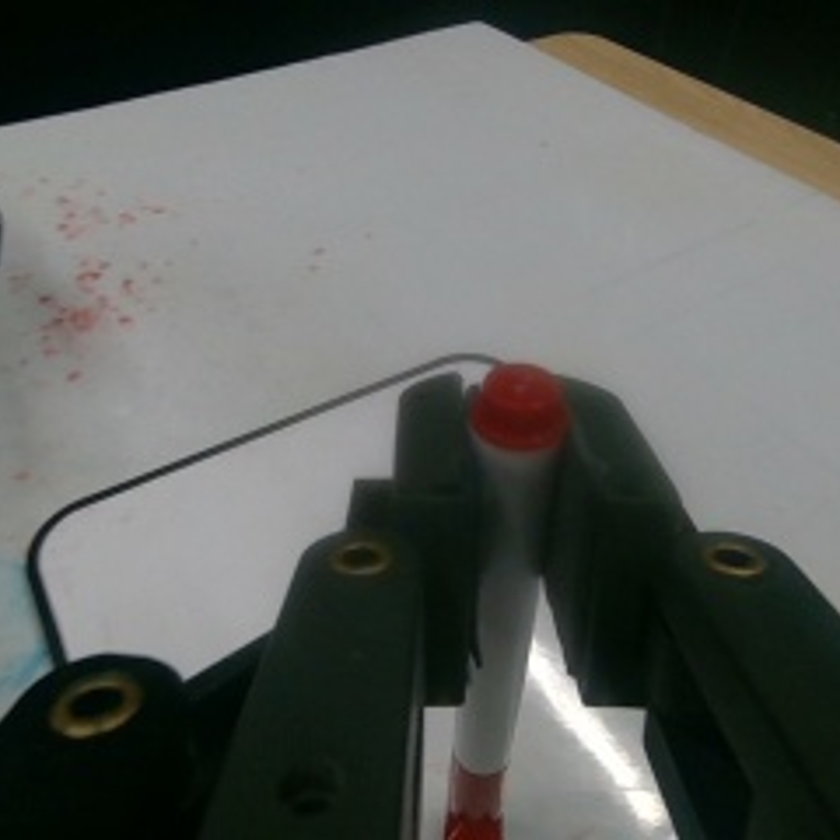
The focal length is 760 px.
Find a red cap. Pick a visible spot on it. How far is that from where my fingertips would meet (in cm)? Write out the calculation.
Where the fingertips would meet: at (500, 463), depth: about 11.2 cm
Red cap: at (519, 414), depth: about 8.8 cm
Ahead = object depth - fingertip depth = 8.8 - 11.2 = -2.4 cm
Right of the fingertips: about 0.0 cm
Down from the fingertips: about -0.7 cm
Distance = sqrt(ahead^2 + right^2 + down^2) = sqrt((-2.4)^2 + 0.0^2 + (-0.7)^2) = 2.5 cm
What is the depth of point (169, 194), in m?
0.349
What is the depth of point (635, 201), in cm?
35.6
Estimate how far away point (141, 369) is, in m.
0.265
